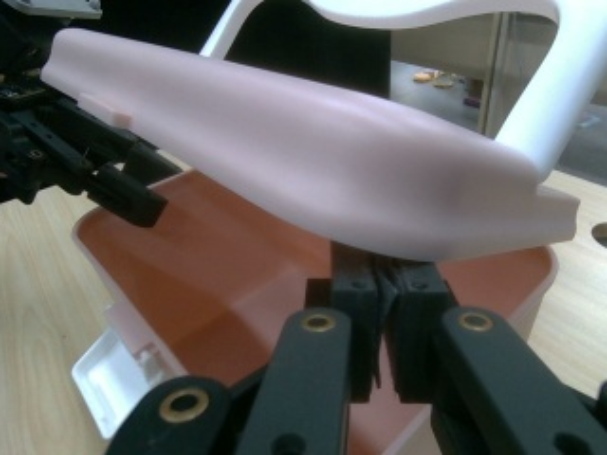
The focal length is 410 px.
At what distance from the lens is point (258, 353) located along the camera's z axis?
0.997ft

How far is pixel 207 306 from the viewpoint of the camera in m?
0.327

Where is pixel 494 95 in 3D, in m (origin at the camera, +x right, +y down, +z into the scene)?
(0.763, -0.528, 1.593)

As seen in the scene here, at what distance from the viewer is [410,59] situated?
1.841m

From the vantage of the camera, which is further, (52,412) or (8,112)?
(52,412)

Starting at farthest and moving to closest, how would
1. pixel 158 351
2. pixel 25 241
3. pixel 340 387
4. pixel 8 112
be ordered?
1. pixel 25 241
2. pixel 8 112
3. pixel 158 351
4. pixel 340 387

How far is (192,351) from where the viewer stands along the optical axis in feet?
1.021

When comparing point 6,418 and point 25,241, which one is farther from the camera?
point 25,241

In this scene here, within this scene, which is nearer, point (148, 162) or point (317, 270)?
point (148, 162)

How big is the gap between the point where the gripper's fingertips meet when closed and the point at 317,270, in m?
0.253

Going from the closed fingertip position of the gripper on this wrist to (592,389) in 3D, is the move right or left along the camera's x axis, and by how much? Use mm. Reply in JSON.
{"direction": "right", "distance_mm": 171}

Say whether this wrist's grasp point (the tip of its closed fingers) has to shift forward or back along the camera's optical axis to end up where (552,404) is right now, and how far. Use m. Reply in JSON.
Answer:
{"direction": "back", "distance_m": 0.062}

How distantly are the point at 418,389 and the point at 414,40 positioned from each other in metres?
1.957

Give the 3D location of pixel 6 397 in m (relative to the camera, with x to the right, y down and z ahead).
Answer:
(-0.208, 0.120, 0.304)

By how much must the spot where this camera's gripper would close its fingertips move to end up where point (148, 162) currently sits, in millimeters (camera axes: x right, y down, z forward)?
(-118, -50, 168)

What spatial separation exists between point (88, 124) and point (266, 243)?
15.0cm

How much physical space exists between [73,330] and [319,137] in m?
0.344

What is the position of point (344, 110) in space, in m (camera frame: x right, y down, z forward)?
(0.008, -0.022, 0.077)

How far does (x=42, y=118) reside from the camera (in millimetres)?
259

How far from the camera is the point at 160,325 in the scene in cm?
30.6

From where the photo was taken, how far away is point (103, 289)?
0.385 m

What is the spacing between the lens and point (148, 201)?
0.812 feet

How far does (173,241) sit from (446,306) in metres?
0.247

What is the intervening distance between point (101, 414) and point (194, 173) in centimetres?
16.3

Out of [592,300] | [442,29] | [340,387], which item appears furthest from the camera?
[442,29]

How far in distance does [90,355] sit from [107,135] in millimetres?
152

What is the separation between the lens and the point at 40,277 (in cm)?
41.0
